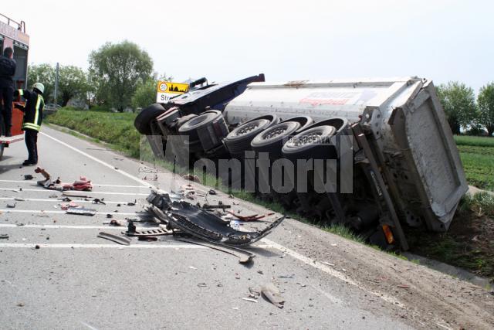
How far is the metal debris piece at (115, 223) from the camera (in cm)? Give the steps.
Opposite edges: (102, 222), (125, 223)
Physical span ≈ 25.5 cm
Span in pixels = sqrt((125 - 102)^2 + (223 - 222)^2) = 23 px
Focal length ≈ 490 px
Depth = focal length * physical span / span in pixels = 490 * 25.5 / 23 = 543.3 cm
